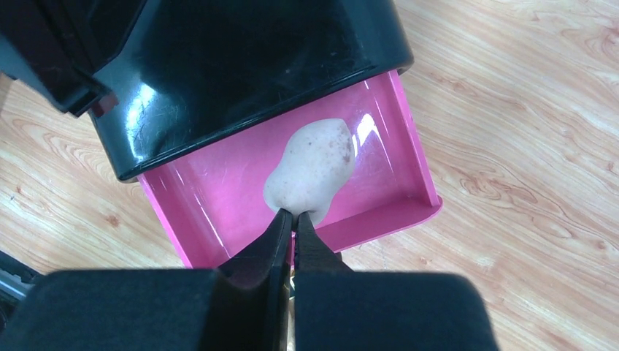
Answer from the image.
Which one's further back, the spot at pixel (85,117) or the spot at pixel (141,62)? The more distant is the spot at pixel (85,117).
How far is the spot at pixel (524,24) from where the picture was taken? It's about 12.3 in away.
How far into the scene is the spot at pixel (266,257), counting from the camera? About 3.4 in from the camera.
